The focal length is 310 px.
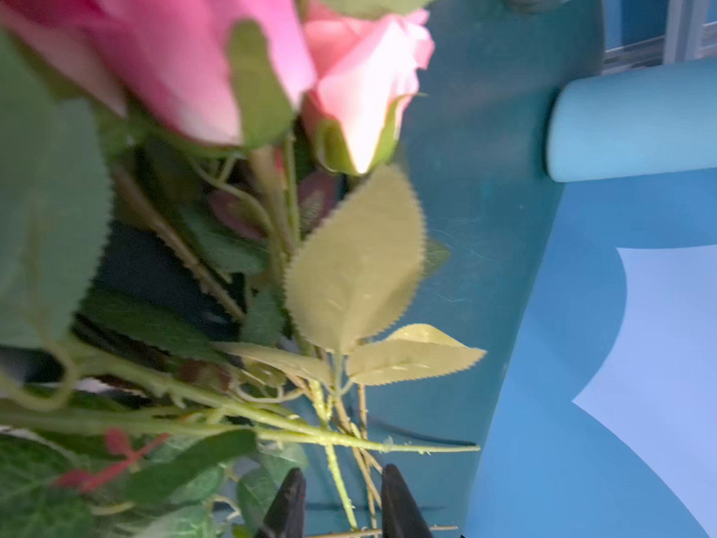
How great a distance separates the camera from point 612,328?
415 millimetres

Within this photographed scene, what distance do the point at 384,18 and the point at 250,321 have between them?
105mm

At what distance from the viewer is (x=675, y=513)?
13.40 inches

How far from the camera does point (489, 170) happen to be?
0.933 ft

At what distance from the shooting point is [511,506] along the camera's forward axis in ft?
1.38

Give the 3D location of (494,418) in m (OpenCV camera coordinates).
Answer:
(0.200, 0.208, 0.458)

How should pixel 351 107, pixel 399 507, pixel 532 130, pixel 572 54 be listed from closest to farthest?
pixel 399 507 → pixel 351 107 → pixel 532 130 → pixel 572 54

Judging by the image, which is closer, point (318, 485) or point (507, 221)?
point (318, 485)

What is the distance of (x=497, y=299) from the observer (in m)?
0.36

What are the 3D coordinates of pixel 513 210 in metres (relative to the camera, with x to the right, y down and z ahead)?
(0.161, -0.056, 0.340)

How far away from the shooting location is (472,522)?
441 millimetres

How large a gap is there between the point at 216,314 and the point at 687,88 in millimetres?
410

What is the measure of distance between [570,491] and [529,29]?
19.00 inches

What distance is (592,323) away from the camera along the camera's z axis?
1.404 ft

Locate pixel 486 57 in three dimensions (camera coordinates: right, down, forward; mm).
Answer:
(94, -146, 247)

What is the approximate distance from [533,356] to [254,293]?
45.5 cm

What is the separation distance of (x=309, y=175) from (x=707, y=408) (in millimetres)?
493

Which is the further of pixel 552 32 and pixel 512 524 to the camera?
pixel 512 524

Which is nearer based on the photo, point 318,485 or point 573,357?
point 318,485

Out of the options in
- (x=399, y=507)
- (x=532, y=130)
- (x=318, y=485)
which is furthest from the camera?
(x=532, y=130)

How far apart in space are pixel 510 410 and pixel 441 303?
0.932 ft

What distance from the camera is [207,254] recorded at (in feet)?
0.34

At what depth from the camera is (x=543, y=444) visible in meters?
0.42
